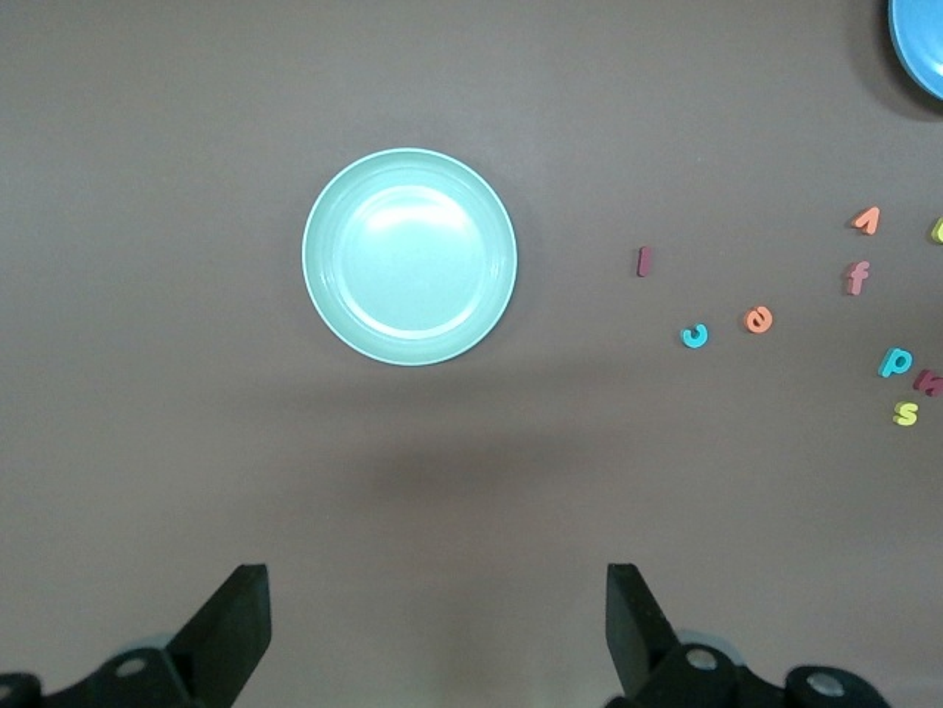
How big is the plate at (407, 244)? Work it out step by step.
Physical span ≈ 19.8 cm
Edge pixels: (409, 148), (409, 365)
Apparent span = 365 - 148 = 217 px
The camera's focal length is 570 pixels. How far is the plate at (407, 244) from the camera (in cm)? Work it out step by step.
Depth = focal length · physical span / apparent span = 570 · 19.8 / 217 = 52.0 cm
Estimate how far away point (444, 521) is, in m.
0.601
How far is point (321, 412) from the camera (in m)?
0.575
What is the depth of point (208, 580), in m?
0.604
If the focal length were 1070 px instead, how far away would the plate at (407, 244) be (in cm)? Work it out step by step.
Depth = focal length · physical span / apparent span = 1070 · 19.8 / 217 = 97.6 cm
